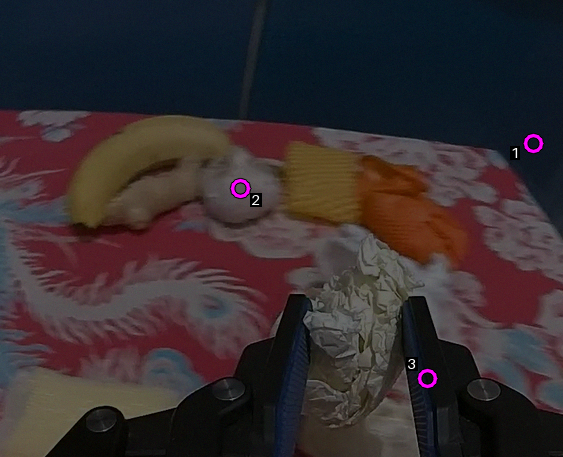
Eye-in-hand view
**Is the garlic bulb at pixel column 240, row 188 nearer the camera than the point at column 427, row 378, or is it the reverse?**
The point at column 427, row 378

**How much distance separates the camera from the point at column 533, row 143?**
76.5 cm

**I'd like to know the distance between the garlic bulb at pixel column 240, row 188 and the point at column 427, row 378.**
21.0 cm

